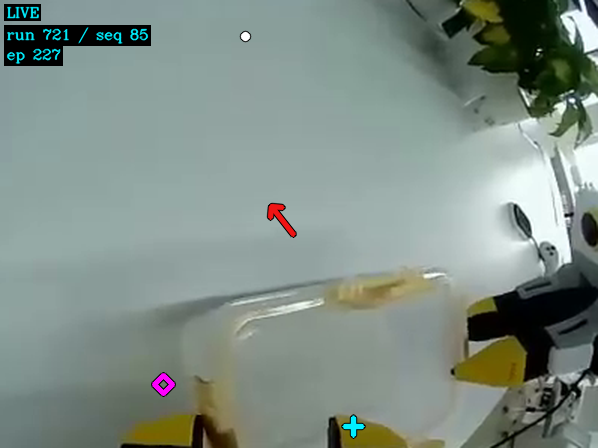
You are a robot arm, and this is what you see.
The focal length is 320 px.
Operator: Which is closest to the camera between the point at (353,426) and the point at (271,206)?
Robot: point at (353,426)
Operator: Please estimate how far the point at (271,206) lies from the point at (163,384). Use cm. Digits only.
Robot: 13.4
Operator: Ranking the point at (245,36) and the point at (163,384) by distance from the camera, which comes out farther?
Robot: point at (245,36)
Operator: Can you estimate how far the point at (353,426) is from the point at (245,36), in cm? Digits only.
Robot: 29.2
